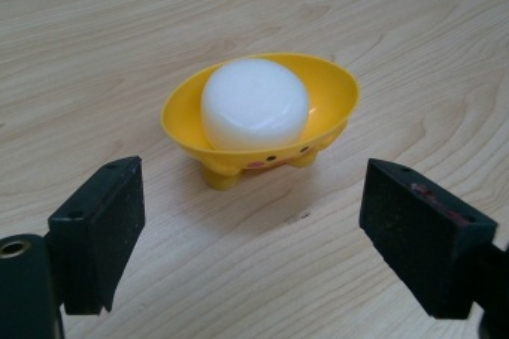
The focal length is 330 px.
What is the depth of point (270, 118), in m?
0.181
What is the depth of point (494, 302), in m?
0.063
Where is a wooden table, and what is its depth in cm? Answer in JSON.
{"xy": [17, 93], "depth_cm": 26.7}
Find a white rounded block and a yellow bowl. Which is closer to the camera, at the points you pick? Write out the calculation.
White rounded block: at (253, 105), depth ≈ 18.3 cm
Yellow bowl: at (330, 93), depth ≈ 22.1 cm
Depths: 18.3 < 22.1
Closer: white rounded block
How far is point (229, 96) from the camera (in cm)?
18.7
